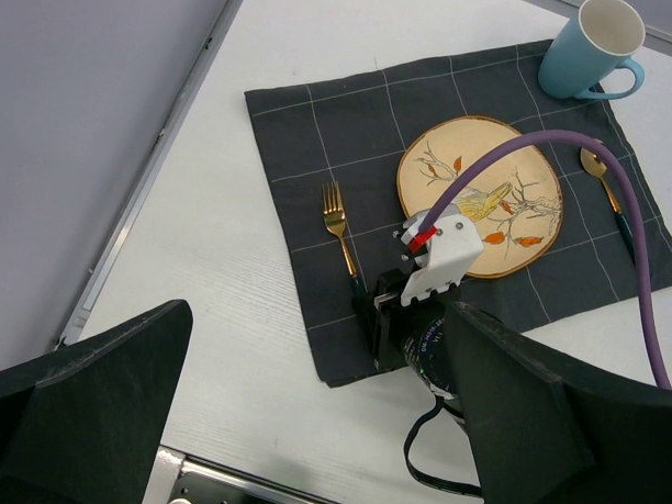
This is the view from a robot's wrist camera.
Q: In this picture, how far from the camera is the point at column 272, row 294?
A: 18.5 inches
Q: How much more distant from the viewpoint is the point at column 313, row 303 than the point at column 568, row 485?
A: 15.6 inches
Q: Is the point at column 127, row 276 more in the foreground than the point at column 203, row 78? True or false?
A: true
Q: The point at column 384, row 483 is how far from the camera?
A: 17.0 inches
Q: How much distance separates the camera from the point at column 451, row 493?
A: 17.2 inches
